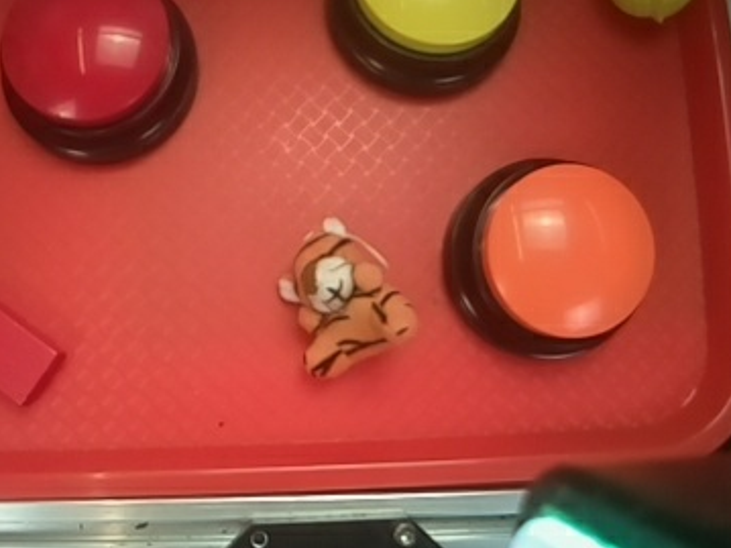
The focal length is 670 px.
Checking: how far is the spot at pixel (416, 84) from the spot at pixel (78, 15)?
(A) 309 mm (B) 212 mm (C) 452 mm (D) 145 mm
(D)

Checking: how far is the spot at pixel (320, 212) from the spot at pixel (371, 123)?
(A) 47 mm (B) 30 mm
(A)

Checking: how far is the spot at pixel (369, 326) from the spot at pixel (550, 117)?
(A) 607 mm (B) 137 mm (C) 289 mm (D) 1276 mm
(B)

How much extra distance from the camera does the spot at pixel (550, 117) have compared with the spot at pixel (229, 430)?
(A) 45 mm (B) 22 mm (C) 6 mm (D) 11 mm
(A)

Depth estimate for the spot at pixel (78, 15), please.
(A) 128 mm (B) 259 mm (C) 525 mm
(B)

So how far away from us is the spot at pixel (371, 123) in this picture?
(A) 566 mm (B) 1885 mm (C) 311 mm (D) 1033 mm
(C)

